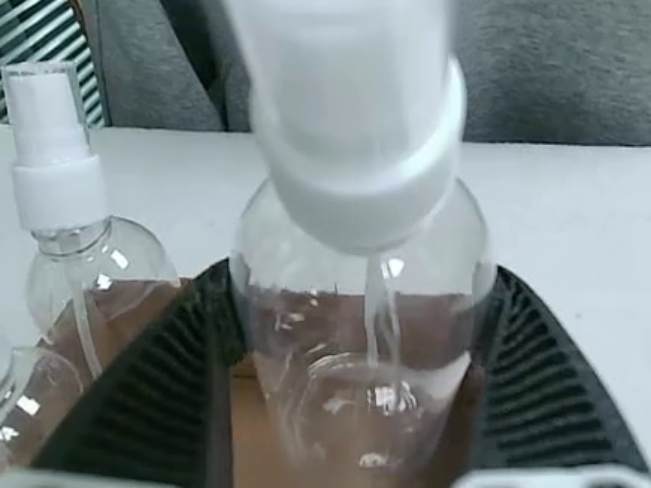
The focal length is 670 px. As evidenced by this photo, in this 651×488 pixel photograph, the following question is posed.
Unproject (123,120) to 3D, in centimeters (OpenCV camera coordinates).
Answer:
(-14.1, -8.7, 47.6)

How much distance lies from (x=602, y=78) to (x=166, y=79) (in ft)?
0.898

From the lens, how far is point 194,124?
1.514 feet

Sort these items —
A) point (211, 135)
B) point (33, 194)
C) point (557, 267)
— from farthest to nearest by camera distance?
point (211, 135) > point (557, 267) > point (33, 194)

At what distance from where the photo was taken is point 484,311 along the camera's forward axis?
12.5 cm

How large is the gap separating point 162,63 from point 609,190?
28.5cm

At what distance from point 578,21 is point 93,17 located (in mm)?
295

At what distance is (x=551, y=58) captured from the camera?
378 millimetres

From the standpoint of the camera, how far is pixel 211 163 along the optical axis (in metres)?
0.421

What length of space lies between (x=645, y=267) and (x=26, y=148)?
0.259 metres

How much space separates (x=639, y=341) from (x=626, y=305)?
0.020 metres

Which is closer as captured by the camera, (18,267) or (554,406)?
(554,406)

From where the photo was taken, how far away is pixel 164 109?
18.12 inches

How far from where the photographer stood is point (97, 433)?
92 mm

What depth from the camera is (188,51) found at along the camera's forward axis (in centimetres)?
43.7

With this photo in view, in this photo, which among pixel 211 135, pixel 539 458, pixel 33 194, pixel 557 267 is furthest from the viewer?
pixel 211 135

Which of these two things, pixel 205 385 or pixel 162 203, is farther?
pixel 162 203

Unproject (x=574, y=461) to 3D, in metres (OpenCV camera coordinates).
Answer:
(0.031, 0.027, 0.085)

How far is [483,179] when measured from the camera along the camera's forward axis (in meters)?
0.372

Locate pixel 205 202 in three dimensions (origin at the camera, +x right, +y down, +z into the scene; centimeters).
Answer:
(-6.9, -2.4, 39.1)

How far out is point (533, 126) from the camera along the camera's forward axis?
409mm

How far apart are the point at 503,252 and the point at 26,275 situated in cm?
24.5
